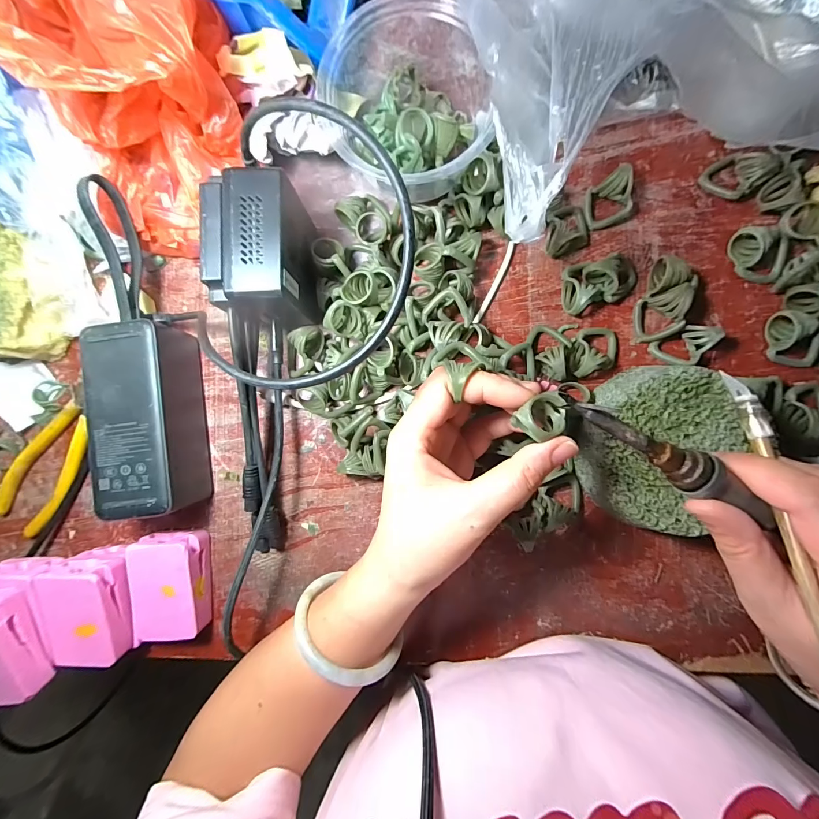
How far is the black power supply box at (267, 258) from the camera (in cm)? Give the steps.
Edge pixels: (266, 167), (266, 319)
True span ≈ 9.7 cm
Span in pixels = 319 - 167 = 152 px
Focal length ≈ 370 px
Distance from the camera = focal length · true span / span in pixels = 370 · 9.7 / 152 = 23.6 cm
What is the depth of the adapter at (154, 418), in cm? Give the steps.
Edge pixels: (137, 319), (156, 517)
True span ≈ 14.2 cm
Span in pixels = √((156 - 137)² + (517 - 319)²) = 199 px
Distance from the camera = focal length · true span / span in pixels = 370 · 14.2 / 199 = 26.4 cm
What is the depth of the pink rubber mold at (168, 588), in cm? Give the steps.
Edge pixels: (168, 533), (168, 642)
True span ≈ 8.1 cm
Span in pixels = 642 - 533 = 109 px
Distance from the camera = focal length · true span / span in pixels = 370 · 8.1 / 109 = 27.5 cm
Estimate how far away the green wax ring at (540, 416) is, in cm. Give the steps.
Edge pixels: (517, 431), (562, 396)
True span ≈ 2.9 cm
Span in pixels = √((562 - 517)² + (431 - 396)²) = 57 px
Distance from the camera = focal length · true span / span in pixels = 370 · 2.9 / 57 = 18.8 cm
